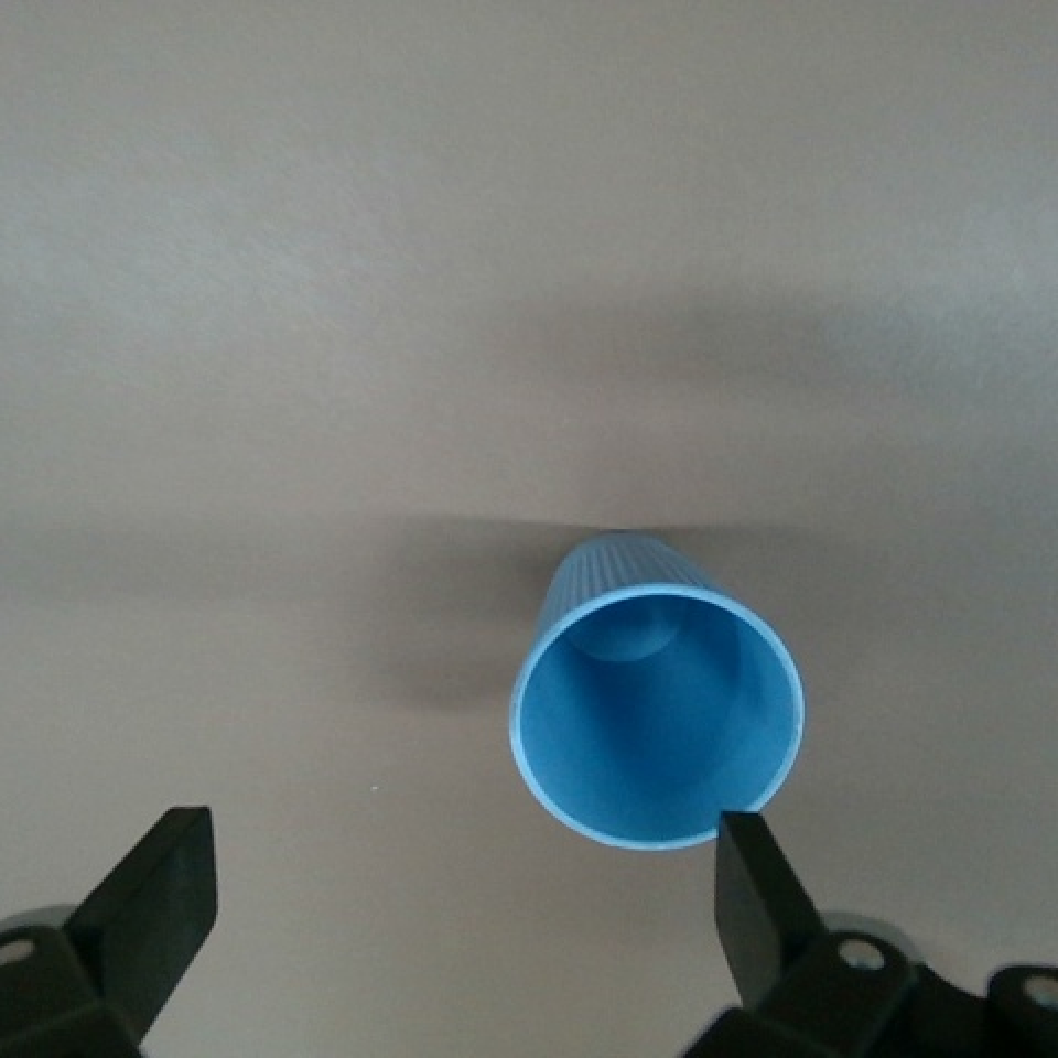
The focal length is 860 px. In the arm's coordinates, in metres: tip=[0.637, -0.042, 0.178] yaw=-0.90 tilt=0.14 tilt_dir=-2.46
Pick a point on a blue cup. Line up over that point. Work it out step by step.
Blue cup: pixel (655, 699)
Where the gripper would land: (491, 597)
Error right in the image ≈ 0.060 m
Error up in the image ≈ -0.030 m
Image right, in the arm's axes = (cos(yaw), sin(yaw)) = (cos(-0.90), sin(-0.90)) = (0.622, -0.783)
Image up, in the arm's axes = (-sin(yaw), cos(yaw)) = (0.783, 0.622)
Move = error right · image right + error up · image up = 0.060 · (0.622, -0.783) + (-0.030) · (0.783, 0.622) = (0.014, -0.066) m
New position = tip + move = (0.637, -0.042) + (0.014, -0.066) = (0.651, -0.108) m
Distance to move = √(0.014² + (-0.066)²) = 0.067 m
Already lined up (within 0.02 m)? 0.067 ≥ 0.02, so no
